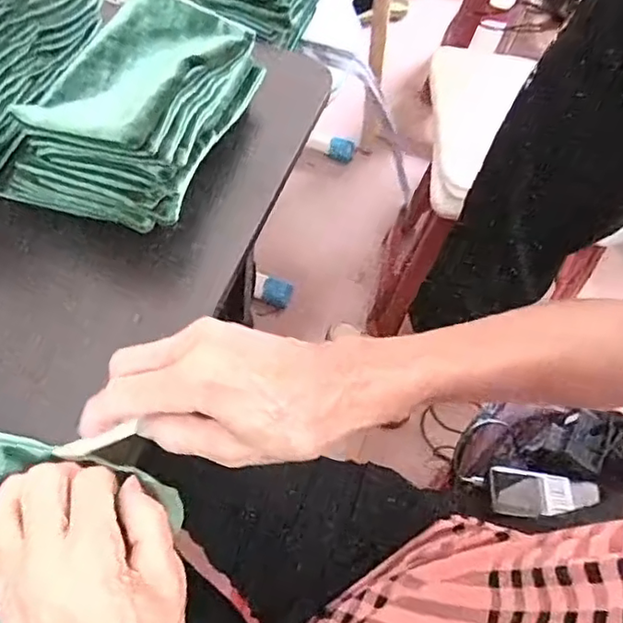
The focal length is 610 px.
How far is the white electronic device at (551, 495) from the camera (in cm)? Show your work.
Edges: (488, 483), (599, 502)
True size ≈ 13.0 cm
Size in pixels = √((599 - 488)² + (502 - 483)²) = 113 px
Depth = focal length × true size / size in pixels = 610 × 13.0 / 113 = 70.2 cm
